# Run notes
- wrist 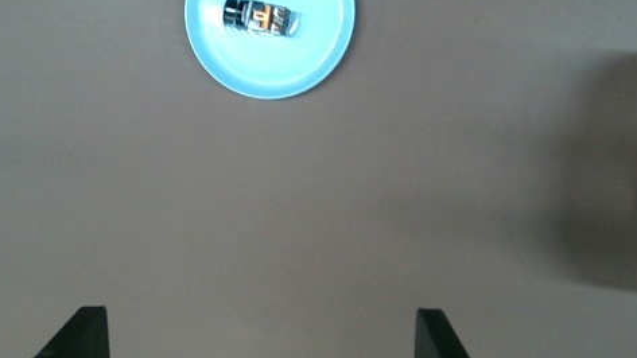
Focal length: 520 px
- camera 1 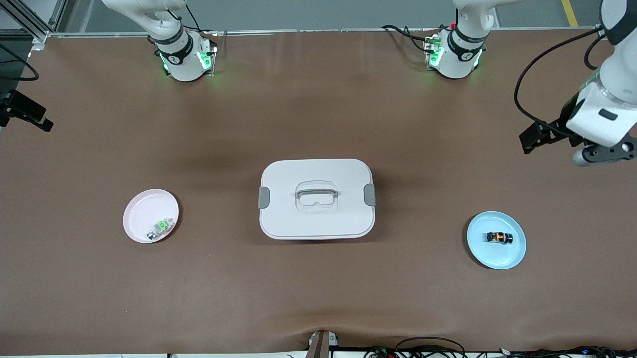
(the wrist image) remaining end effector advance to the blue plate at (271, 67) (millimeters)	427
